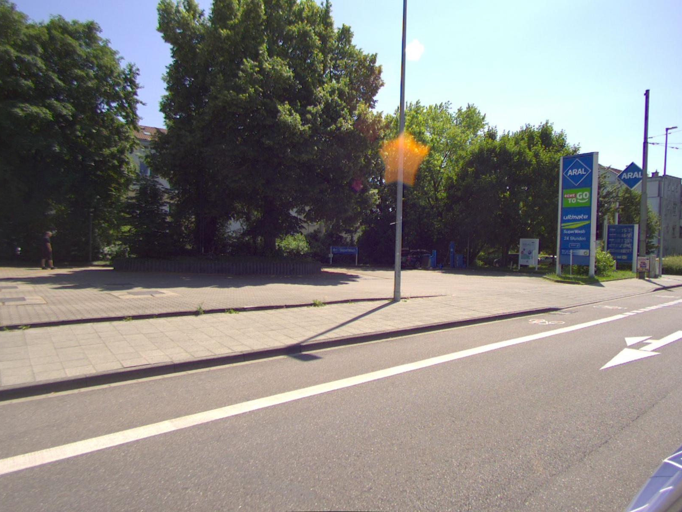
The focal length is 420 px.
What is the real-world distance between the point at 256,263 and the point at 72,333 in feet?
53.7

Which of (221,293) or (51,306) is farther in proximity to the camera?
(221,293)

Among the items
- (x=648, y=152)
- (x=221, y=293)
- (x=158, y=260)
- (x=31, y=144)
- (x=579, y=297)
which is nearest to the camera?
(x=221, y=293)

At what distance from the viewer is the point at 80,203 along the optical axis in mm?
27241

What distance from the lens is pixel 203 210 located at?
2587cm

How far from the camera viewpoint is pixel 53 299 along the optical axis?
10.5 m

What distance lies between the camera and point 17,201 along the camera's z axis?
966 inches

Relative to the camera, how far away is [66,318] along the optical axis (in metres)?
7.97

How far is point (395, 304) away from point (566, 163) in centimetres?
1900

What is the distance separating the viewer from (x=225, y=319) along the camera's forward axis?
8.09 metres

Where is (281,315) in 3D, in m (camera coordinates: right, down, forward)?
(-1.24, 1.18, 8.85)

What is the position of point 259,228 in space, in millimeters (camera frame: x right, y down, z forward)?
(-4466, -1447, 23206)

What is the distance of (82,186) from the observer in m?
25.1

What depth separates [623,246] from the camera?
30230 mm

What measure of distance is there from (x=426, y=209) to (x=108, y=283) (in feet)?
89.4

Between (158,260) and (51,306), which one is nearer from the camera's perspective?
(51,306)

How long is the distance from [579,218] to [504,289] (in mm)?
11064

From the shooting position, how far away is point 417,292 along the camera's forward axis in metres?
14.0

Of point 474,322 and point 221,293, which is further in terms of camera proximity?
point 221,293

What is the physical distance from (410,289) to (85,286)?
36.1 ft

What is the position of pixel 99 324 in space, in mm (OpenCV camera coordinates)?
(-4071, 1100, 7102)

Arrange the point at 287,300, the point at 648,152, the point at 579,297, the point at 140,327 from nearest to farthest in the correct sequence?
the point at 140,327, the point at 287,300, the point at 579,297, the point at 648,152

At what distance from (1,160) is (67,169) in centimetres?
322
